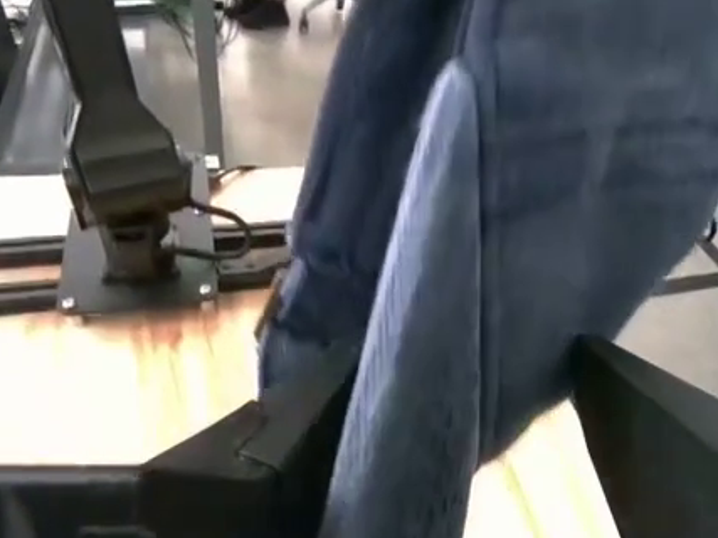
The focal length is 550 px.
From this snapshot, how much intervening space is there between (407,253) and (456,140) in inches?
0.61

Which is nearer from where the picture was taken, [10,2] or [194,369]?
[194,369]

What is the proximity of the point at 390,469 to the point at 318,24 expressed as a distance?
325.2cm

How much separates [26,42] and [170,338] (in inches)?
79.65

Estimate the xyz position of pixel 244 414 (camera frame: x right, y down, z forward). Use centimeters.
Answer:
(-1.5, 1.9, 7.4)

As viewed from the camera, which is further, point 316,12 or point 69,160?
point 316,12

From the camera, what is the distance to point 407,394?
0.234ft

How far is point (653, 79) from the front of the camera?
83mm

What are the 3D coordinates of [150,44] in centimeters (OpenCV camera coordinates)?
(-87.0, -95.0, 242.7)

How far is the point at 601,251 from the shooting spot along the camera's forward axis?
0.299ft

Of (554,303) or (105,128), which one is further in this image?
(105,128)

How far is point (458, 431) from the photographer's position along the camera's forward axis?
0.077 m

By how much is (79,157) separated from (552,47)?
39.9cm

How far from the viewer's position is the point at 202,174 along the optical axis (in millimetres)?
620

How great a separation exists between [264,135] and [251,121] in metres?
0.105

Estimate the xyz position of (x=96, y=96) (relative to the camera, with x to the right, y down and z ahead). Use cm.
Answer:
(-17.7, -11.8, 39.7)

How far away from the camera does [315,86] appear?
251.7 centimetres

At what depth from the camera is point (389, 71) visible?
86mm

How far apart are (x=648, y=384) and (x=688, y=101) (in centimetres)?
4.8

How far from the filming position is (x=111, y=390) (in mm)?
458

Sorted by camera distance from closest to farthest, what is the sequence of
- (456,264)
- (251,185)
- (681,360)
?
1. (456,264)
2. (251,185)
3. (681,360)

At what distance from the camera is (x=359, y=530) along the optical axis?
0.073 meters

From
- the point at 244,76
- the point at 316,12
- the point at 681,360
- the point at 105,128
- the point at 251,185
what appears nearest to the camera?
the point at 105,128
